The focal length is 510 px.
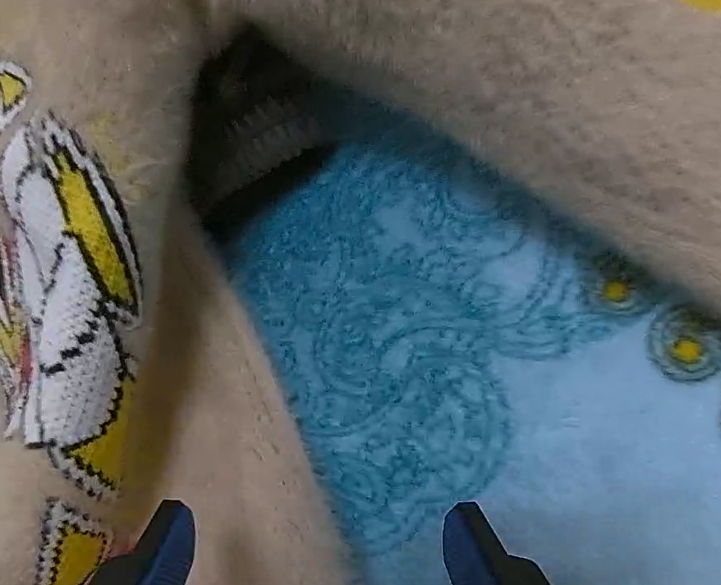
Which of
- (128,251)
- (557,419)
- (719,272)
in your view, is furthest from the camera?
(128,251)

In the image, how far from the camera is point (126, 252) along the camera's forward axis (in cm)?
14.1

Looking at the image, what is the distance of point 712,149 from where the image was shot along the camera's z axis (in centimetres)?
9.2

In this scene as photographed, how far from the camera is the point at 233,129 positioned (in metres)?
0.17

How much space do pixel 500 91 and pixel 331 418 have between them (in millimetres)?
106

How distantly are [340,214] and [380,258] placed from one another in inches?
1.01

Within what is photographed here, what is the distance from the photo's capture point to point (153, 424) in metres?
0.16

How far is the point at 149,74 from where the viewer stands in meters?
0.14

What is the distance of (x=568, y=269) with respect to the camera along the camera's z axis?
0.13 meters

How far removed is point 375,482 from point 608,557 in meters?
0.07

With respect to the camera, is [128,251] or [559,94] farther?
[128,251]

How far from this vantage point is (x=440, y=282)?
150mm

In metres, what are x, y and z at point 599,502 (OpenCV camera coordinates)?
(0.061, 0.050, 0.108)

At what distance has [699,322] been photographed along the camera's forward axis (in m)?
0.11

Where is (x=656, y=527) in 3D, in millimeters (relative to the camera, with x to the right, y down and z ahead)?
(75, 54, 99)

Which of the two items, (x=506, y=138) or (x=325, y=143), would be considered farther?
(x=325, y=143)

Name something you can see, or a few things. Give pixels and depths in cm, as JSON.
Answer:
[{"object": "bedspread", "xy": [511, 372], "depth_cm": 13.1}]

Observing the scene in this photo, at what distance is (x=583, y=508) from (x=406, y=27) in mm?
132
